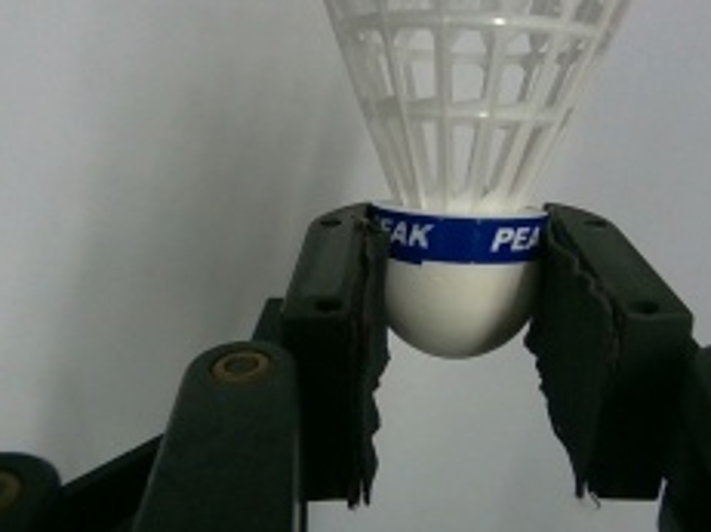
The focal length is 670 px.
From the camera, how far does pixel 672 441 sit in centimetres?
7.4

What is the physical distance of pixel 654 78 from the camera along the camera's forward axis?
9.09 inches

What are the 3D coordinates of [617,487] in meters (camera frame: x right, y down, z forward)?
(0.031, 0.026, 0.079)

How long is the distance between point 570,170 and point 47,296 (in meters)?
0.187

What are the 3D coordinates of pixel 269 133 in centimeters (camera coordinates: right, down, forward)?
(-3.0, -4.6, 23.4)

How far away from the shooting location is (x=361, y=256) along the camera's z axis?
8.8 centimetres

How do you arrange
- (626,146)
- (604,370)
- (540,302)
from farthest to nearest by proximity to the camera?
1. (626,146)
2. (540,302)
3. (604,370)

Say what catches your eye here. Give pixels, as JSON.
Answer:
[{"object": "shuttlecock", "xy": [466, 149]}]

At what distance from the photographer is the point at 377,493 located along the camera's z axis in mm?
232

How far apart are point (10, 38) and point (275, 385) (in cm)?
22.3

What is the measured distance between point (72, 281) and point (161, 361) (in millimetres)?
41

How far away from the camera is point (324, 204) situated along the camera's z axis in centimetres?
23.4

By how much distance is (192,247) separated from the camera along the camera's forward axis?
235mm

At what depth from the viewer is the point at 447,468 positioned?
232 mm

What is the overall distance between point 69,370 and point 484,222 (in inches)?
7.61

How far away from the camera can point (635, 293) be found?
0.076m

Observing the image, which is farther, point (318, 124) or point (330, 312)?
point (318, 124)

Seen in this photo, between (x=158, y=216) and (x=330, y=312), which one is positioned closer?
(x=330, y=312)
